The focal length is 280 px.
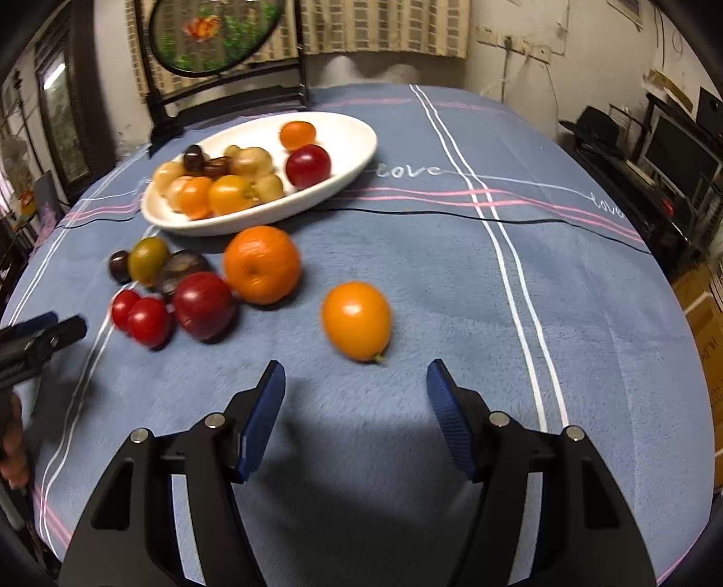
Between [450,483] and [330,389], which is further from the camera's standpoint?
[330,389]

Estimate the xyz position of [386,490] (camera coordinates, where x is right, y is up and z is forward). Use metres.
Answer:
(0.012, -0.085, 0.099)

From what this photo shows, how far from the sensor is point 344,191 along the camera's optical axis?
0.234 meters

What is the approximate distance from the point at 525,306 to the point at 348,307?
4.46 inches

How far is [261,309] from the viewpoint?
16.2 centimetres

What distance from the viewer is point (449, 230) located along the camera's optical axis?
195 millimetres

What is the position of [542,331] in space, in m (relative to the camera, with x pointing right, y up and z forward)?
(0.112, -0.022, 0.141)

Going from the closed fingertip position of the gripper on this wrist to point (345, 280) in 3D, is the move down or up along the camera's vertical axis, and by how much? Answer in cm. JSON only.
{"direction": "up", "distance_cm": 4.5}

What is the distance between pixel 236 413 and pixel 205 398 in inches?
2.62

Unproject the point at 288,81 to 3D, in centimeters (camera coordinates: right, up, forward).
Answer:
(-28.3, 87.8, 86.7)

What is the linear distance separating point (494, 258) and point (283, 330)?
0.478 ft

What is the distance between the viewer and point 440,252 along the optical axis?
182mm

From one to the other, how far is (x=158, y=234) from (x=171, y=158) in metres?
0.254

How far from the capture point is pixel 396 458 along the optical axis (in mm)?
108

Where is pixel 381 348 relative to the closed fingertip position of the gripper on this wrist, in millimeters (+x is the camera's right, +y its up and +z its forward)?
(10, 11, 1)

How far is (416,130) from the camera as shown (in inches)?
12.50

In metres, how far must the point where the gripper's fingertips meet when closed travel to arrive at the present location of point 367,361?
0.011

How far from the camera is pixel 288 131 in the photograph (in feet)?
0.872

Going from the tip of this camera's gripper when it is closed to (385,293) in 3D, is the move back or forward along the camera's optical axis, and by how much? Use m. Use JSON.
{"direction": "forward", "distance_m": 0.035}

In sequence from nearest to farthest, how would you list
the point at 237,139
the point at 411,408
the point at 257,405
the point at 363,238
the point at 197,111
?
the point at 257,405
the point at 411,408
the point at 363,238
the point at 237,139
the point at 197,111

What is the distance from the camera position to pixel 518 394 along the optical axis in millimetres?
120

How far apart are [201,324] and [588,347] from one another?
0.229 m

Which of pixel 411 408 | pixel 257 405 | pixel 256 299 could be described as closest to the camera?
pixel 257 405

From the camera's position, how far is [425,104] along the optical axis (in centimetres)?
39.5

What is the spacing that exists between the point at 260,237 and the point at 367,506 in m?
0.144

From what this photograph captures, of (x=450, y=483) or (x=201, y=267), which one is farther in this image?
(x=201, y=267)

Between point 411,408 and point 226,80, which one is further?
point 226,80
